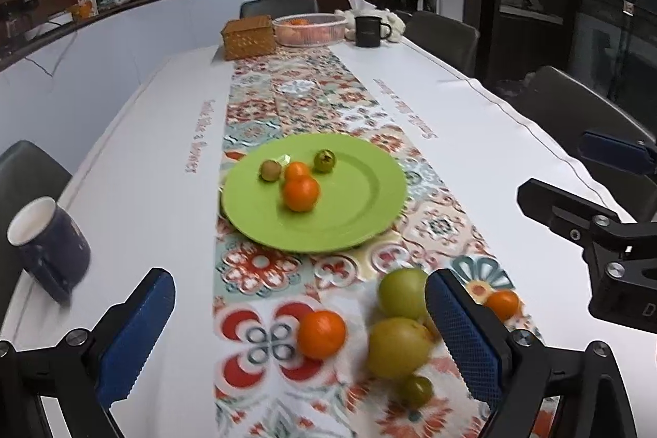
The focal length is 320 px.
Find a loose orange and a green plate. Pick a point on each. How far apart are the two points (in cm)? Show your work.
Loose orange: at (322, 334), depth ≈ 21.3 cm
Green plate: at (371, 193), depth ≈ 37.0 cm
Gap in the image plane ≈ 11.9 cm
Depth gap = 37.0 - 21.3 = 15.7 cm
Total distance = √(gap in the image plane² + depth gap²) = √(11.9² + 15.7²) = 19.7 cm
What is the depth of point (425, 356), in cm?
18.8
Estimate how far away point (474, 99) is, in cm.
58.7
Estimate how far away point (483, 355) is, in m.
0.065
